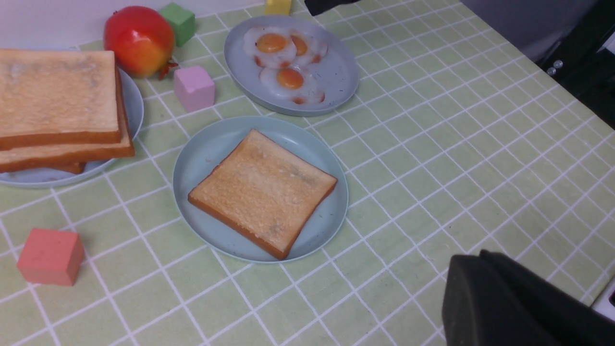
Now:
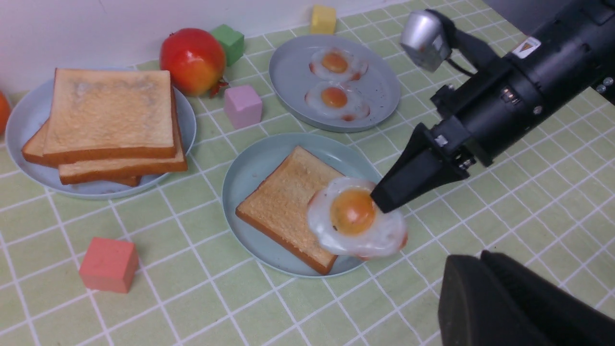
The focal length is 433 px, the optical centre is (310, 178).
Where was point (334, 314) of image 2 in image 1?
[292, 298]
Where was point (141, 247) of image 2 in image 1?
[87, 237]
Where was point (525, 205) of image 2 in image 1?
[479, 186]
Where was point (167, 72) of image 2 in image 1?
[111, 52]
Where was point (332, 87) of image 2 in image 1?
[288, 68]
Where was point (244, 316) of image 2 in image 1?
[198, 305]
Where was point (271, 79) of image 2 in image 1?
[225, 60]
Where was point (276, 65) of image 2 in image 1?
[230, 46]
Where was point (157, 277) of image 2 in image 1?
[104, 268]
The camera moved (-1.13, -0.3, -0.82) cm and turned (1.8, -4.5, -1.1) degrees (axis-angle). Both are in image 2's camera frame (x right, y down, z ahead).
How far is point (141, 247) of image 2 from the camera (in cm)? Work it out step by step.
Match in image 1: (87, 237)
Lens distortion: small
Without the rotation = (87, 237) rotated by (-1.8, 4.5, 1.1) degrees = (126, 245)
Disparity in x = 126 - 141 = -15 px
Pixels from centre = 126 - 310 = -184 px
Depth = (focal length * move right - pixels from centre * move ahead) / disparity = (433 * (-1.13) - (-184) * (-0.82)) / (-15) = (-489.29 - 150.88) / (-15) = -640.17 / (-15) = 42.7 cm
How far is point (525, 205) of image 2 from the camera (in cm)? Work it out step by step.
Match in image 1: (479, 186)
Lens distortion: small
Without the rotation = (479, 186) rotated by (-1.8, 4.5, 1.1) degrees = (519, 204)
Disparity in x = 519 - 525 = -6 px, too small to triangulate
Estimated depth ≈ 58.5 cm
